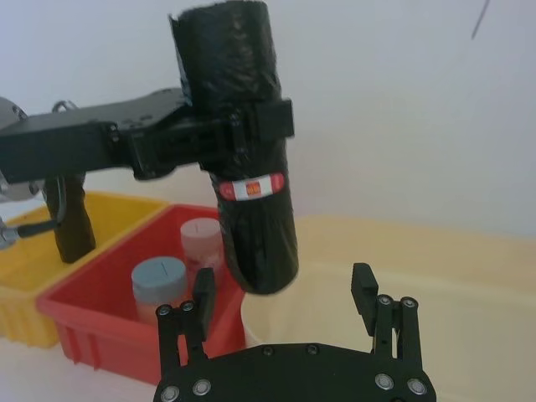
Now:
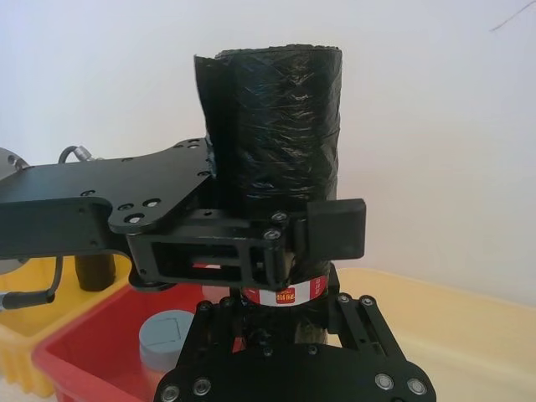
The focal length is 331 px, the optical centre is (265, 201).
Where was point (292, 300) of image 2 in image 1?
[259, 192]
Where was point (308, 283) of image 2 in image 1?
[268, 177]
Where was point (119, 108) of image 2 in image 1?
[79, 88]
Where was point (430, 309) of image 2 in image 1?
[376, 241]
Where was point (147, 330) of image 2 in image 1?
[138, 272]
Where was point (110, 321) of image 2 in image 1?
[99, 277]
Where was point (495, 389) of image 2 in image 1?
[427, 295]
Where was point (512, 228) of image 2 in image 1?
[436, 167]
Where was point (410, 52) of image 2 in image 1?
[345, 21]
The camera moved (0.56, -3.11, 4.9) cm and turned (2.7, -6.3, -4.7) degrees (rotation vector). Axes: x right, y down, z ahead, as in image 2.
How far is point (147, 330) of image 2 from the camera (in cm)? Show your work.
In image 1: (138, 272)
Lens distortion: small
With the camera's turn undone = (138, 272) rotated by (-2.7, 6.3, 4.7) degrees = (171, 277)
Disparity in y = 277 - 330 = -53 px
Pixels from centre = 277 - 201 = 76 px
Depth = (focal length * move down - pixels from centre * move ahead) / disparity = (331 * (-3.11) - 76 * 4.9) / (-53) = (-1029.41 - 372.4) / (-53) = -1401.81 / (-53) = 26.4 cm
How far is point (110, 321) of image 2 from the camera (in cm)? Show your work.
In image 1: (99, 277)
Lens distortion: small
With the camera's turn undone = (99, 277) rotated by (-2.7, 6.3, 4.7) degrees = (135, 278)
Disparity in y = 278 - 321 = -43 px
Pixels from centre = 278 - 201 = 77 px
Depth = (focal length * move down - pixels from centre * move ahead) / disparity = (331 * (-3.11) - 77 * 4.9) / (-43) = (-1029.41 - 377.3) / (-43) = -1406.71 / (-43) = 32.7 cm
